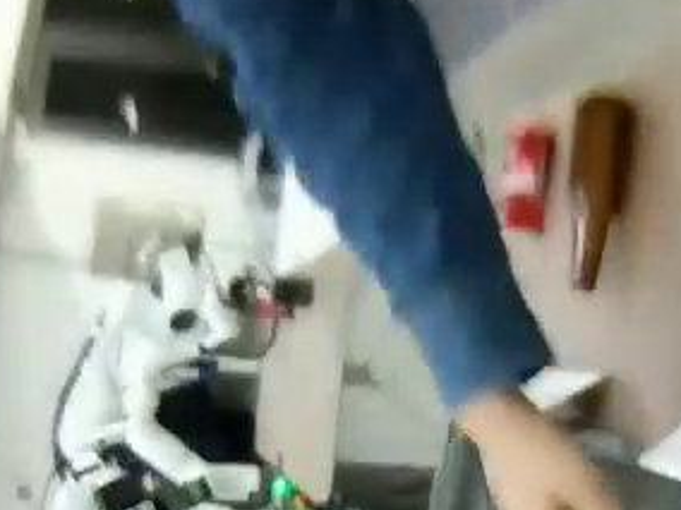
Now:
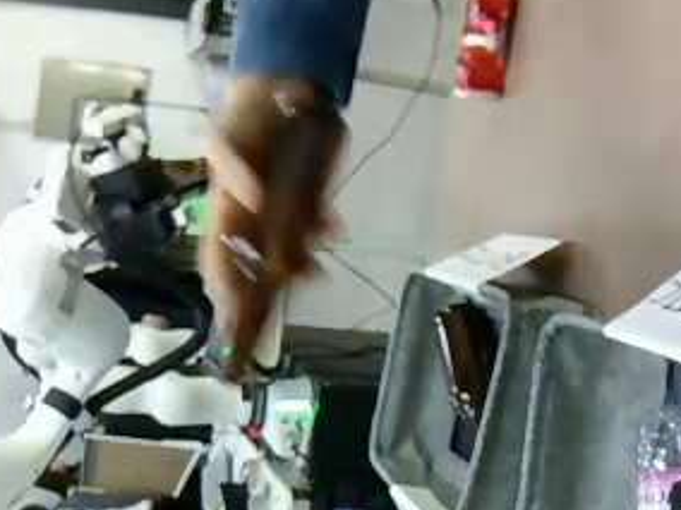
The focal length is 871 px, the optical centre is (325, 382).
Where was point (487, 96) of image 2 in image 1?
[529, 234]
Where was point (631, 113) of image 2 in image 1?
[664, 249]
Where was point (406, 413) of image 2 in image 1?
out of view
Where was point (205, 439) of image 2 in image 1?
out of view
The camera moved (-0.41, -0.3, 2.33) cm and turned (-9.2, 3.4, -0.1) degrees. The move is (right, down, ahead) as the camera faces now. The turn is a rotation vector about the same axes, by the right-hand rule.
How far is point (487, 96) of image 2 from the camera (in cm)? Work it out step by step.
Same point in image 1: (529, 234)
Lens distortion: too large to triangulate
Depth by eye ≈ 89.3 cm
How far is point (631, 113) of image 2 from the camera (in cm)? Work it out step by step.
Same point in image 1: (664, 249)
Lens distortion: too large to triangulate
Depth by eye ≈ 64.5 cm
